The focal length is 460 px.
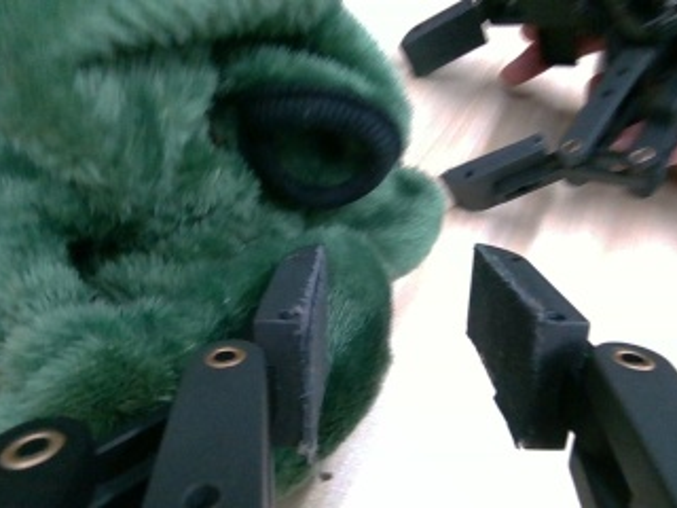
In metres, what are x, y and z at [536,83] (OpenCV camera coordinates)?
(0.115, -0.099, 0.261)

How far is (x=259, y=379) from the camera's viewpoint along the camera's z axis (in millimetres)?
63

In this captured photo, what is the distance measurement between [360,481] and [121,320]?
8.2cm

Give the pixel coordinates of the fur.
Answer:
[123,212]

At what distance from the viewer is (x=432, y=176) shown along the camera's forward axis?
0.20 m

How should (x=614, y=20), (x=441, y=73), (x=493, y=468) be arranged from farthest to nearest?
1. (x=441, y=73)
2. (x=614, y=20)
3. (x=493, y=468)

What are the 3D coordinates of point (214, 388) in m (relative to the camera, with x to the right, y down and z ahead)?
(-0.016, 0.018, 0.062)

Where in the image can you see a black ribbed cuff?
(320,144)

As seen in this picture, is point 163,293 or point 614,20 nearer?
point 163,293

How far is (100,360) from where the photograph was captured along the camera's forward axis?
0.08 meters

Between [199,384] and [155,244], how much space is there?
4.2cm

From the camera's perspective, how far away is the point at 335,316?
3.79 inches

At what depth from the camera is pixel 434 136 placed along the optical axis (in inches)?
8.56

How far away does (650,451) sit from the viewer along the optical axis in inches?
1.95

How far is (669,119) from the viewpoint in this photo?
0.483 ft

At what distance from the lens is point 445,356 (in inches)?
6.10

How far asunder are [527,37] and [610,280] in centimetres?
12.5

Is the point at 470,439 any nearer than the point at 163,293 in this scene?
No
